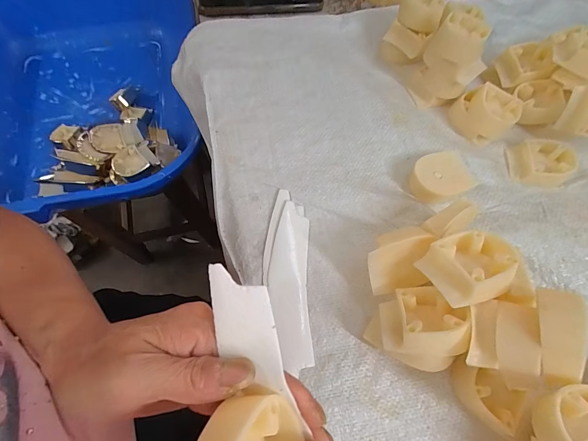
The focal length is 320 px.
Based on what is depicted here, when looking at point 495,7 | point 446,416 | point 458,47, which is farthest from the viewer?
point 495,7

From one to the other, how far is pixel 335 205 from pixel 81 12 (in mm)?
957

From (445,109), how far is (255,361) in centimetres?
36.6

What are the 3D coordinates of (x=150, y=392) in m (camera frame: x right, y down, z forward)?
(-0.062, 0.074, 0.139)

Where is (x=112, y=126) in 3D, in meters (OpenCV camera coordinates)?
(-0.276, -0.143, 0.489)

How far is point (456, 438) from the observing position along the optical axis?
24.8 cm

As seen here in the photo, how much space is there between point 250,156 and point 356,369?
0.22m

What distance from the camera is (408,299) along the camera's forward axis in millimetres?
246

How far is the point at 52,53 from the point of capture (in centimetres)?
69.3

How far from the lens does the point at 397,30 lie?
0.39 meters

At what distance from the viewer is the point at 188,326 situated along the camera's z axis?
0.16 metres

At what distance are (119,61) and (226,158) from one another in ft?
1.87

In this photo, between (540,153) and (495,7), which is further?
(495,7)

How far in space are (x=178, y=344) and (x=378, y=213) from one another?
0.22m

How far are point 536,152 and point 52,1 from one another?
45.42 inches

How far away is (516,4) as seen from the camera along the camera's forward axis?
0.46 metres

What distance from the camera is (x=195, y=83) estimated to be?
37.4 centimetres

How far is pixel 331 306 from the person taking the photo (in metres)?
0.28

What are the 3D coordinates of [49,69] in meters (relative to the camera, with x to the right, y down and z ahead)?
(-0.523, -0.325, 0.689)

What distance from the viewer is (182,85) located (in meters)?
0.40

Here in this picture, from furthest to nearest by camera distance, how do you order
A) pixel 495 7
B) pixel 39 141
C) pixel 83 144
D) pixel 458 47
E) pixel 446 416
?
1. pixel 39 141
2. pixel 83 144
3. pixel 495 7
4. pixel 458 47
5. pixel 446 416

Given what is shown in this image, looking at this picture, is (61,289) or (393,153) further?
(393,153)
